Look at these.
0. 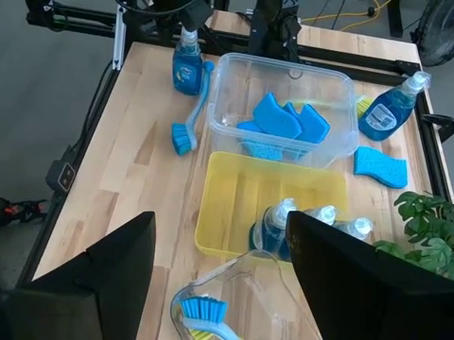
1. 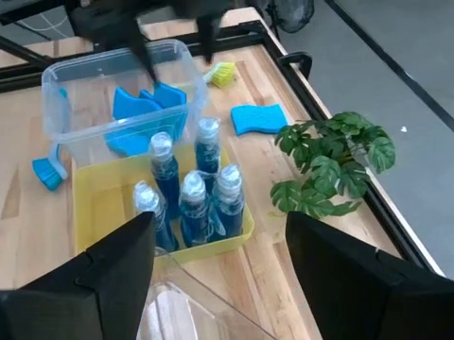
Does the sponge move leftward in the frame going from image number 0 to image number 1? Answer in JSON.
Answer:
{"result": "yes"}
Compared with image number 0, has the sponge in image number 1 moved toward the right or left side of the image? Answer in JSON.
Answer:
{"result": "left"}
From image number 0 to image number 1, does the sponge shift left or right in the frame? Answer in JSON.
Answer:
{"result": "left"}
